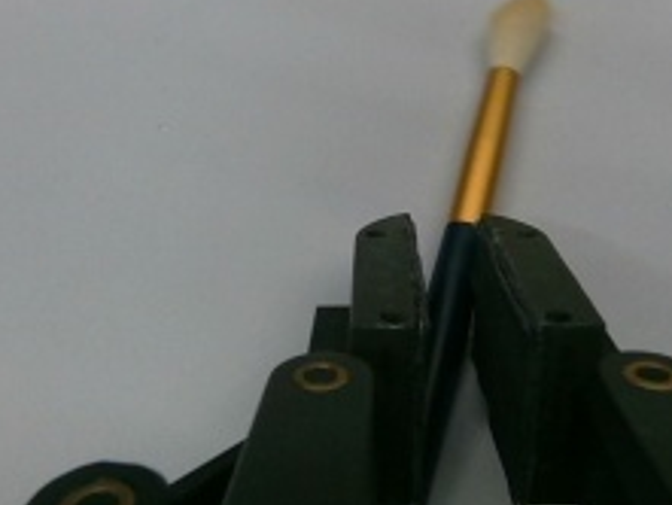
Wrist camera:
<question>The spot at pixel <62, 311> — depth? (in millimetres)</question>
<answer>Estimated at 116 mm.</answer>
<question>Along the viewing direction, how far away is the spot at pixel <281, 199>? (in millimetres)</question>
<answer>121 mm or so.</answer>
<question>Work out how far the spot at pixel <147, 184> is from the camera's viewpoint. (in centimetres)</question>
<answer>About 12.5 cm from the camera.</answer>
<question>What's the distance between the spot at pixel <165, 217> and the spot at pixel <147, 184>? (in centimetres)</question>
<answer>Estimated: 0.9 cm.</answer>
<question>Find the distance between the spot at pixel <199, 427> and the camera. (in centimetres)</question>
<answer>It's 10.5 cm away.</answer>
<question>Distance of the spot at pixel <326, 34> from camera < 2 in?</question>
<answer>Nope</answer>
